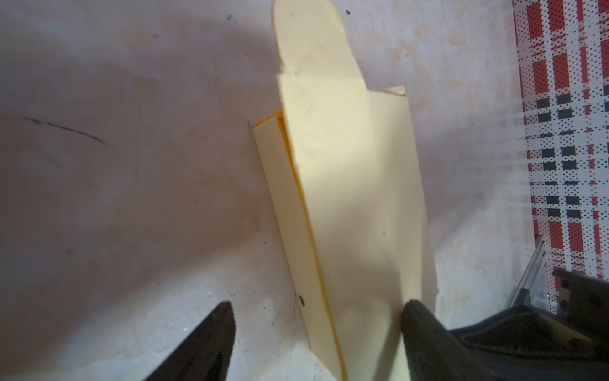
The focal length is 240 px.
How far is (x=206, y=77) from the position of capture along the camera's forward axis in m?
0.13

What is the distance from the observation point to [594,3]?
0.41 m

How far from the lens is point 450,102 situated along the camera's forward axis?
0.29 meters

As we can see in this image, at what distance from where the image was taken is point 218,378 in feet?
0.29

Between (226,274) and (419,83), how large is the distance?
25.3 centimetres

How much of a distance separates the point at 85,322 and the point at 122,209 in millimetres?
43

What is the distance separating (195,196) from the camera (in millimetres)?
128

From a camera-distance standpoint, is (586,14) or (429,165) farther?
(586,14)

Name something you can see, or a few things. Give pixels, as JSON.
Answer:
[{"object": "paper box", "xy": [350, 174]}]

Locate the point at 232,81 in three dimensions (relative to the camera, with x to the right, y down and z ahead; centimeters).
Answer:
(-4.0, -5.8, 13.7)

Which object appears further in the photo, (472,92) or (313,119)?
(472,92)

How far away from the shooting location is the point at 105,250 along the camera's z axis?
0.356ft

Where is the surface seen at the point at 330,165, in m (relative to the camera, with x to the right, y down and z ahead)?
(0.008, -0.007, 0.070)

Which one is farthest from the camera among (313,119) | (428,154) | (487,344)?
(428,154)

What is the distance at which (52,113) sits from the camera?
0.10 metres

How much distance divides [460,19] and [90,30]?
0.41m

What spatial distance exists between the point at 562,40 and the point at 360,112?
0.71 meters

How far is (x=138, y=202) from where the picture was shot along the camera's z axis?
0.376ft
